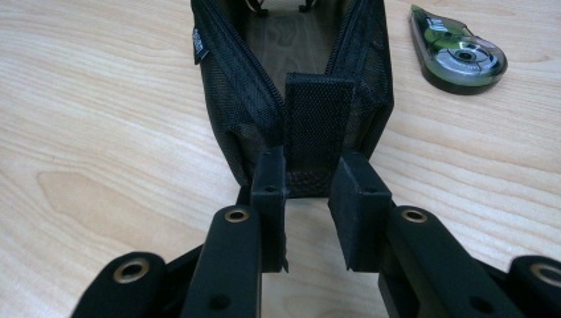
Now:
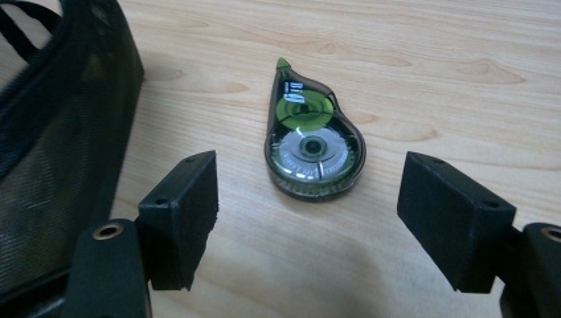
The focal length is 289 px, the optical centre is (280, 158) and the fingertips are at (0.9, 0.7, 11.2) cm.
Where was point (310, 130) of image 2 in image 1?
[457, 47]
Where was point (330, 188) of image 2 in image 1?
[486, 79]
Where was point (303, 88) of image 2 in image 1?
[442, 22]
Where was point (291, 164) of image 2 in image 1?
[457, 63]
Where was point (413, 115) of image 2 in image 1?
[526, 46]
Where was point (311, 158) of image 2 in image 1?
[467, 61]
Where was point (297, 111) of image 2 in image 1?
[443, 36]
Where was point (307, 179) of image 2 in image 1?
[470, 71]
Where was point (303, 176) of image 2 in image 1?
[468, 70]
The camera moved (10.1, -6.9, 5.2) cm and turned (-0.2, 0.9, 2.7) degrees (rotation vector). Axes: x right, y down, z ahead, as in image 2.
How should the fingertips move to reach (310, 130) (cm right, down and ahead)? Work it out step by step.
In image 1: (457, 47)
Lens distortion: small
Without the rotation = (457, 47) rotated by (0.2, -0.9, -2.7) degrees = (446, 39)
Disparity in x = 446 - 310 = 136 px
Pixels from centre = 446 - 280 = 166 px
Depth = (focal length * move right - pixels from centre * move ahead) / disparity = (289 * 10.1 - 166 * 5.2) / 136 = (2918.9 - 863.2) / 136 = 2055.7 / 136 = 15.1 cm
Right of the camera = (x - centre x) * depth / focal length = (310 - 280) * 15.1 / 289 = 1.6 cm
Down from the camera = (y - centre y) * depth / focal length = (130 - 158) * 15.1 / 289 = -1.5 cm
From the fingertips = (right, down, depth) - fingertips = (1.6, -1.5, 15.1) - (0.9, 0.7, 11.2) = (0.7, -2.2, 3.9) cm
Between the fingers? no
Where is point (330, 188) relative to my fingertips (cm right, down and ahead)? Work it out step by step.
In image 1: (486, 79)
Lens distortion: small
Without the rotation = (486, 79) rotated by (0.2, -0.9, -2.7) degrees = (476, 69)
Disparity in x = 476 - 330 = 146 px
Pixels from centre = 476 - 280 = 196 px
Depth = (focal length * move right - pixels from centre * move ahead) / disparity = (289 * 10.1 - 196 * 5.2) / 146 = (2918.9 - 1019.2) / 146 = 1899.7 / 146 = 13.0 cm
Right of the camera = (x - centre x) * depth / focal length = (330 - 280) * 13.0 / 289 = 2.2 cm
Down from the camera = (y - centre y) * depth / focal length = (188 - 158) * 13.0 / 289 = 1.3 cm
From the fingertips = (right, down, depth) - fingertips = (2.2, 1.3, 13.0) - (0.9, 0.7, 11.2) = (1.3, 0.6, 1.8) cm
Between the fingers? maybe
